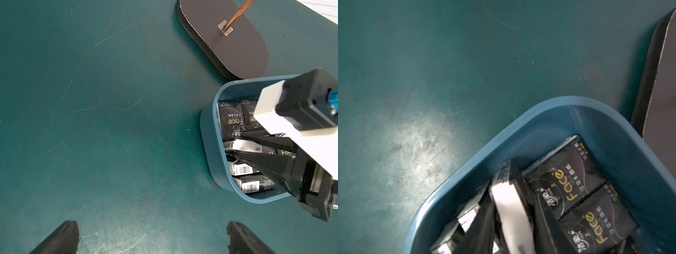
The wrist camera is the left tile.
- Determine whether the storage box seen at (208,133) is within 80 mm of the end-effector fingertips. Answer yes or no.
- No.
